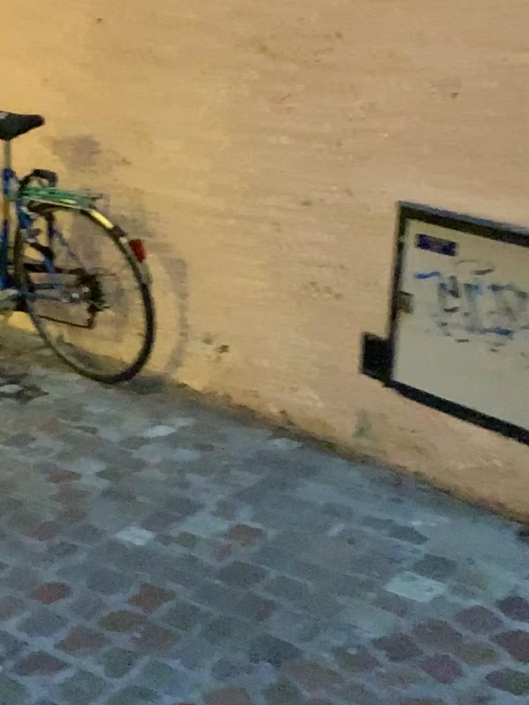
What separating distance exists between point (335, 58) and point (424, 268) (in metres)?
0.63

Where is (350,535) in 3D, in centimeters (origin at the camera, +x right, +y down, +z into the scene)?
(21, 45, 284)

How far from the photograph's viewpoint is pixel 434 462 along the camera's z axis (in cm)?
311

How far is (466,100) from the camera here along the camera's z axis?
2.77 metres

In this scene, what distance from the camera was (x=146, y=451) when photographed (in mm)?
3309

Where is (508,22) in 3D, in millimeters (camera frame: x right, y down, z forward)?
(577, -783, 2638)

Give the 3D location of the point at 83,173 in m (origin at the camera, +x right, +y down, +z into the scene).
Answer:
(-0.65, -0.64, 3.95)

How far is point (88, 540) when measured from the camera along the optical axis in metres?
2.78

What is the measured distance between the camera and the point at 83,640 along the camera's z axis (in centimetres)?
235

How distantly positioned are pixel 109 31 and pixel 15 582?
193 centimetres

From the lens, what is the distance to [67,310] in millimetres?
4183

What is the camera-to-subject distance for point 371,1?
114 inches

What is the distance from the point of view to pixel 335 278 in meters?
3.24

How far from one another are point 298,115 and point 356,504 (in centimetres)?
110

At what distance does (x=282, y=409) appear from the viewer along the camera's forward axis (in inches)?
138
